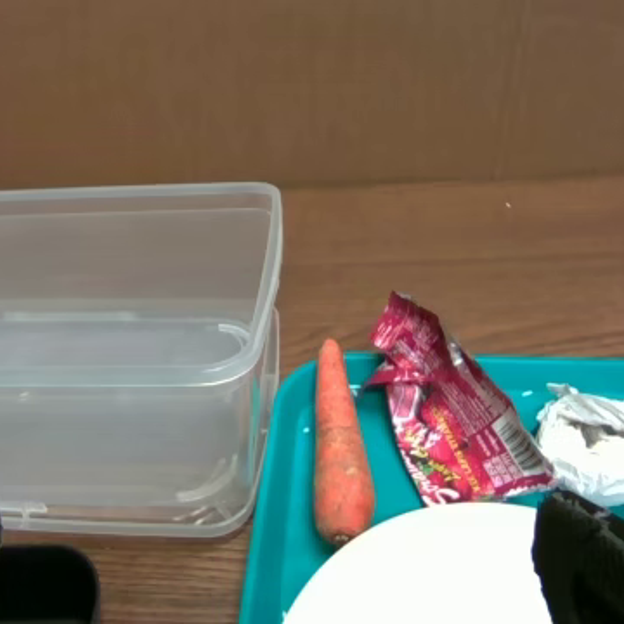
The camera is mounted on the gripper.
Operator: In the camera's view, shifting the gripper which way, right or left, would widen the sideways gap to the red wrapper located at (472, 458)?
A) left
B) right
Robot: A
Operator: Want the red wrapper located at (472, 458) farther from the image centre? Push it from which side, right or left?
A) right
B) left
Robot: B
